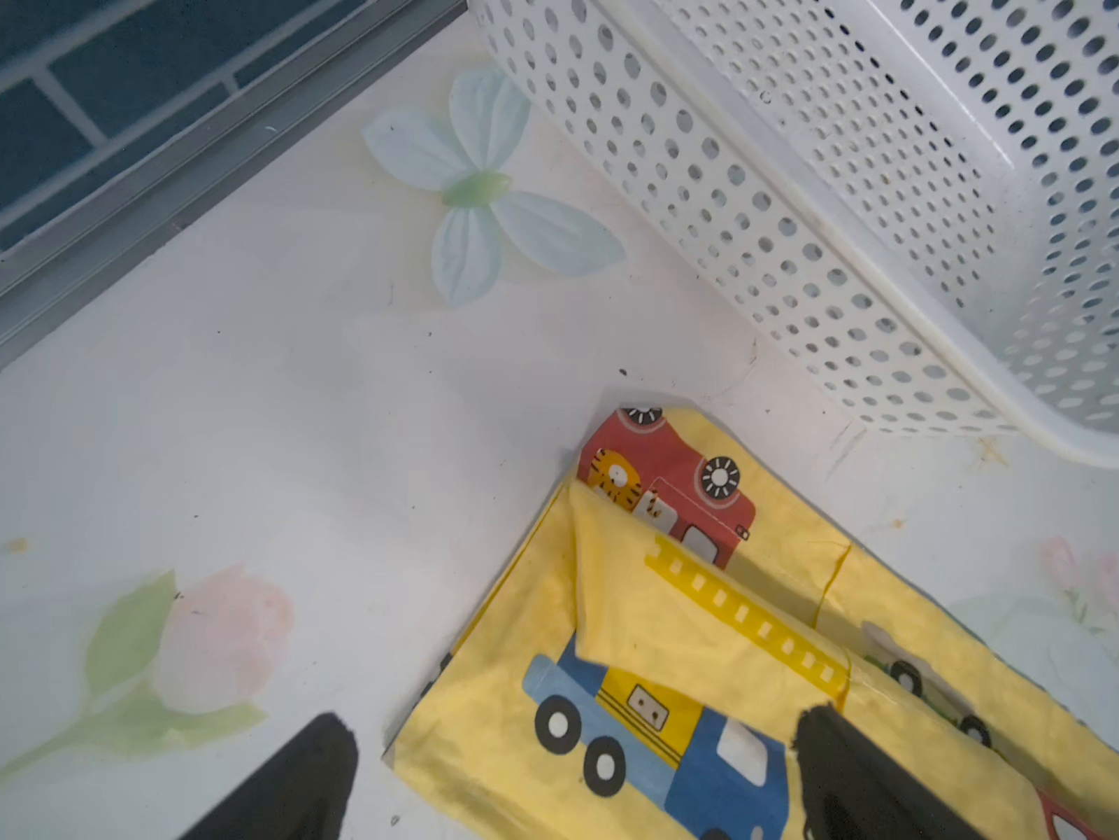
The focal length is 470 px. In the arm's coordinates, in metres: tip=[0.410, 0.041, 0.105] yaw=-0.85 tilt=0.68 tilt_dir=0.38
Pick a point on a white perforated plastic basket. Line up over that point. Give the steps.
White perforated plastic basket: pixel (958, 187)
Going straight down, the gripper lands at: (511, 622)
Gap right in the image ≈ 0.257 m
Gap up in the image ≈ 0.216 m
Image right, in the arm's axes = (cos(yaw), sin(yaw)) = (cos(-0.85), sin(-0.85)) = (0.660, -0.751)
Image up, in the arm's axes = (-sin(yaw), cos(yaw)) = (0.751, 0.660)
Move = gap right * image right + gap up * image up = 0.257 * (0.660, -0.751) + 0.216 * (0.751, 0.660) = (0.332, -0.050) m
New position = tip + move = (0.410, 0.041) + (0.332, -0.050) = (0.742, -0.009) m
Length of the move = sqrt(0.332^2 + (-0.050)^2) = 0.336 m
Lined up to begin with (within 0.02 m)? 0.336 >= 0.02, so no
